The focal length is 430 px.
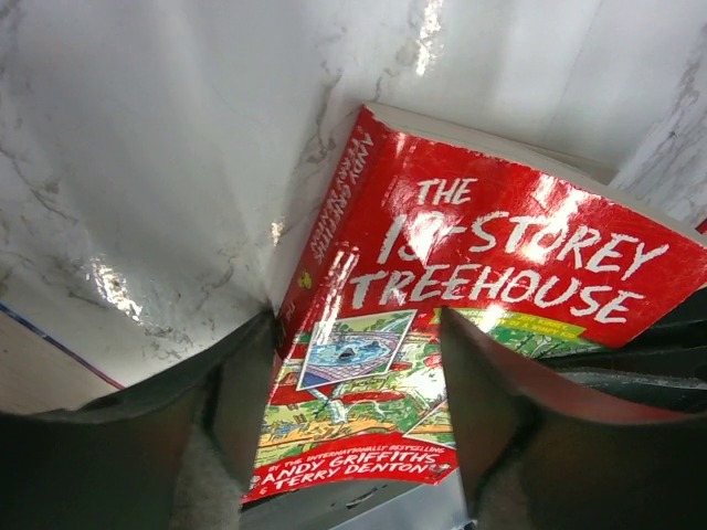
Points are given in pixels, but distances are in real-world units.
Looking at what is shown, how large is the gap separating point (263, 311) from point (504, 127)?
0.319 ft

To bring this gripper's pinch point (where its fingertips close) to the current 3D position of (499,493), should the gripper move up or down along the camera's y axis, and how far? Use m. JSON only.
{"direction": "down", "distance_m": 0.027}

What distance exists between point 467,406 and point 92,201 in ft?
0.337

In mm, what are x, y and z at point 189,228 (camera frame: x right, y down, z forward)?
(-44, -10, 111)

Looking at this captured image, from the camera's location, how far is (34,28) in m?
0.072

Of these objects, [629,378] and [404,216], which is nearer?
[404,216]

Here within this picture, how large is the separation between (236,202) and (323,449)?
5.35 inches

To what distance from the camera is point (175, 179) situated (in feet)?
0.330

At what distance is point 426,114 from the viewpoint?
0.119 metres

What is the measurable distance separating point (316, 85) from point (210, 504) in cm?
9.5

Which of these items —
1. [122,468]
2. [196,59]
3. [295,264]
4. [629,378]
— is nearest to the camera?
[122,468]

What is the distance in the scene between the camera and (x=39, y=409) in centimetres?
13.0

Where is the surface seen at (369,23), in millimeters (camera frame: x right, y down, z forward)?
(2, -54, 95)

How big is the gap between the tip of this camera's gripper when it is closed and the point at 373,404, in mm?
55

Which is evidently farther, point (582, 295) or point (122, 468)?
point (582, 295)

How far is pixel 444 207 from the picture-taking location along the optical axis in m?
0.117

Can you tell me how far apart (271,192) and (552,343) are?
12.8 centimetres

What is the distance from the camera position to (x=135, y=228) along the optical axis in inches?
4.13

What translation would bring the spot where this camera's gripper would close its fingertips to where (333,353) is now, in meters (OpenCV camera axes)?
(-0.008, 0.012, 0.000)

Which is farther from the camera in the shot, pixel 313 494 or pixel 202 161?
pixel 313 494

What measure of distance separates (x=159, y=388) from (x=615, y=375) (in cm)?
16.2

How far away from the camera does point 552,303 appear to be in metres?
0.157

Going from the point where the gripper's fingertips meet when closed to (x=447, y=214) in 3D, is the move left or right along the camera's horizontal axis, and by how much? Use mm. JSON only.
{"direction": "right", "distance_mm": 26}

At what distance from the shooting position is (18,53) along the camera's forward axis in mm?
73

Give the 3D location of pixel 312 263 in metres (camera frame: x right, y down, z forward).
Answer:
(-0.014, -0.001, 0.129)

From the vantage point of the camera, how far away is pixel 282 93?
0.097m

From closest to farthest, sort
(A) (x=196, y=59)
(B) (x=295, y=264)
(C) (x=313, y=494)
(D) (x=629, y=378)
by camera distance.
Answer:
(A) (x=196, y=59) → (B) (x=295, y=264) → (D) (x=629, y=378) → (C) (x=313, y=494)
